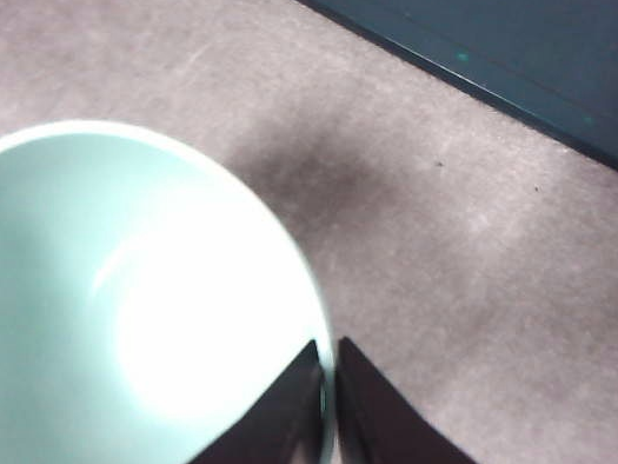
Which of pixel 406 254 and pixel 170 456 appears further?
pixel 406 254

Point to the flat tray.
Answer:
(530, 32)

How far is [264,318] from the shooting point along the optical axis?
0.524 ft

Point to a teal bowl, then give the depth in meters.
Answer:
[95,324], 0.172 meters

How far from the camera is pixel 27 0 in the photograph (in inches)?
9.51

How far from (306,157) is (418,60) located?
0.180ft

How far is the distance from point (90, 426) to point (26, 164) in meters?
0.081

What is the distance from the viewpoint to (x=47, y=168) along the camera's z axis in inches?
5.51

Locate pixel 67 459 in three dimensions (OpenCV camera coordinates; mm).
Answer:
(-70, 66, 157)

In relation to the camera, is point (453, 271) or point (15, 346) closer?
point (15, 346)

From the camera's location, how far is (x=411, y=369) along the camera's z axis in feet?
0.604

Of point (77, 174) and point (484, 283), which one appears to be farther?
point (484, 283)

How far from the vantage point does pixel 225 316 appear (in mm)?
166

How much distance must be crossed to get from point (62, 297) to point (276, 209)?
78 mm

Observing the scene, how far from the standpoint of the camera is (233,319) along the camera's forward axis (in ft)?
0.540

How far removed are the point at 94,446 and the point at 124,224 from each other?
67mm

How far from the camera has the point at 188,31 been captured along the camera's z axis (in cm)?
22.2

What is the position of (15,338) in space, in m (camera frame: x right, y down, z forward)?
(-0.087, 0.032, 0.161)

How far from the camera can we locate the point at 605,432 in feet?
0.554
